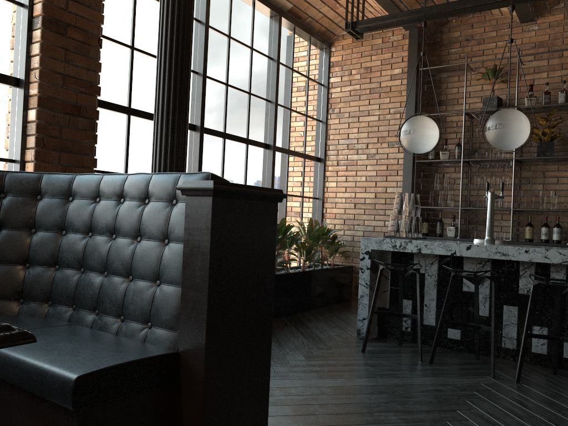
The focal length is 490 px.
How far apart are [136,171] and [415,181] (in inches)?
136

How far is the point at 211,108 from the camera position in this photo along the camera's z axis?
4980 millimetres

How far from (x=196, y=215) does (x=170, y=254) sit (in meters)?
0.27

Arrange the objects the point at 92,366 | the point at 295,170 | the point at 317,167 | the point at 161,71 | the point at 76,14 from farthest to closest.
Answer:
1. the point at 317,167
2. the point at 295,170
3. the point at 76,14
4. the point at 161,71
5. the point at 92,366

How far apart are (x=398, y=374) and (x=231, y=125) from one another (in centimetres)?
309

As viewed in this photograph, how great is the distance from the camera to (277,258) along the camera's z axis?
5.00m

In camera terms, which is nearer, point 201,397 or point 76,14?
point 201,397

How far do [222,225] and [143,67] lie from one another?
2.89m

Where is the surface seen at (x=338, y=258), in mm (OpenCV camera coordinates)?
(729, 617, 6635)

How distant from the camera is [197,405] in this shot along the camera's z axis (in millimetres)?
1830

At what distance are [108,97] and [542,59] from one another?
482 centimetres

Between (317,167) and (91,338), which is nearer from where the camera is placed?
(91,338)

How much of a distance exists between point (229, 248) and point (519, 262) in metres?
2.80

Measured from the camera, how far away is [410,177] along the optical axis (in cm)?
611

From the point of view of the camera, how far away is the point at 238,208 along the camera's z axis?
1951 mm

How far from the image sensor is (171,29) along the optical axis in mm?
2808

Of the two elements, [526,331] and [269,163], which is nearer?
[526,331]

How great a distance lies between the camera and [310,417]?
2557 mm

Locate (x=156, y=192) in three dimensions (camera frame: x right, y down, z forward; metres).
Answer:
(-0.62, -0.10, 2.38)

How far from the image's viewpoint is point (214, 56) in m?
5.00

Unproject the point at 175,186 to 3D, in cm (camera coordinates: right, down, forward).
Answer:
(-47, -12, 212)

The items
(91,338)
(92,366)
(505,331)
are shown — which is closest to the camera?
(92,366)

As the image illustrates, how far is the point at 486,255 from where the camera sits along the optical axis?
3.77m
